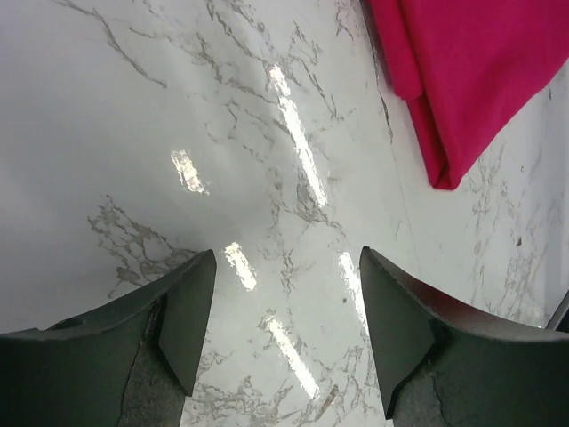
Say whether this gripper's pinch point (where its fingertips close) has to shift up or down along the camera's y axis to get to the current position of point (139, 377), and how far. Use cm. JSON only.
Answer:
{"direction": "down", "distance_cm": 1.7}

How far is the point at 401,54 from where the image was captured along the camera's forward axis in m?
0.179

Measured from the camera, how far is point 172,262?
0.144m

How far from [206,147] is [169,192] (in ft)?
0.078

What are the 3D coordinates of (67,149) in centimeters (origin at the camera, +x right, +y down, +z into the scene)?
(-7.3, -2.2, 11.3)

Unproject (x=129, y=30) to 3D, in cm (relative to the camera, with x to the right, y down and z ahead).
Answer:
(-5.4, -6.2, 11.7)

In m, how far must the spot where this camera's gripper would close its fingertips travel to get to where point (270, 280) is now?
0.033

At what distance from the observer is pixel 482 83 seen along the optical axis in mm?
214

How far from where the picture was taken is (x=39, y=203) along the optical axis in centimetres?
11.2

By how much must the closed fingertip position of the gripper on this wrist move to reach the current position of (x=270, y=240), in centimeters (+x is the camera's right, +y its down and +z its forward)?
(-0.8, -0.6, 2.3)

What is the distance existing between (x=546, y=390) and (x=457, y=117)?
192 millimetres

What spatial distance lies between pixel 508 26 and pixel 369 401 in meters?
0.272

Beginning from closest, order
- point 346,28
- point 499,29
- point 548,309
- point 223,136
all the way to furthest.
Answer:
point 223,136 → point 346,28 → point 499,29 → point 548,309

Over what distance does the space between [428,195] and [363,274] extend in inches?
5.00

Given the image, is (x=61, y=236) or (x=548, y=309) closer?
(x=61, y=236)

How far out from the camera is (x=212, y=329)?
16.2 cm

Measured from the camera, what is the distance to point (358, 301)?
0.738ft

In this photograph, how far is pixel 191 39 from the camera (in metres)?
0.130

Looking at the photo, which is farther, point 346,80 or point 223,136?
point 346,80

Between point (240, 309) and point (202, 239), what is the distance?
0.141ft

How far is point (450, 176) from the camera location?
0.764 ft

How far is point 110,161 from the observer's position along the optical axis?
4.80 inches

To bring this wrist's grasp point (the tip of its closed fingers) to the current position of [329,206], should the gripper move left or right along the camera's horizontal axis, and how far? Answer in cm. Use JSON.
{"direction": "right", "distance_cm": 2.3}

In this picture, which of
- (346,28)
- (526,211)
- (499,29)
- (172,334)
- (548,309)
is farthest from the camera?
(548,309)

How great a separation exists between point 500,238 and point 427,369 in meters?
0.320

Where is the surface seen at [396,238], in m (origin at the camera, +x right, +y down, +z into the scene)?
(0.072, 0.016, 0.235)
